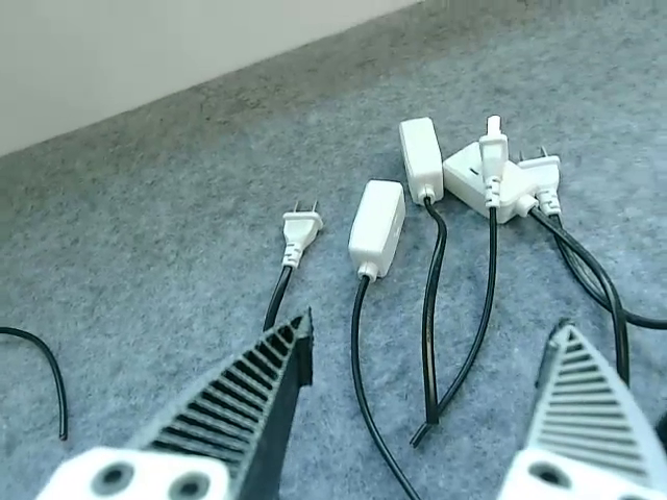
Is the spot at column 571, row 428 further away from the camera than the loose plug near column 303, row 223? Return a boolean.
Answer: False
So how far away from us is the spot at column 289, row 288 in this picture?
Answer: 26.5 centimetres.
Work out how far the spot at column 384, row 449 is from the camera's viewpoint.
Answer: 20.0 centimetres.
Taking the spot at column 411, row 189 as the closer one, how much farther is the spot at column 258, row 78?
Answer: 12.5 centimetres.
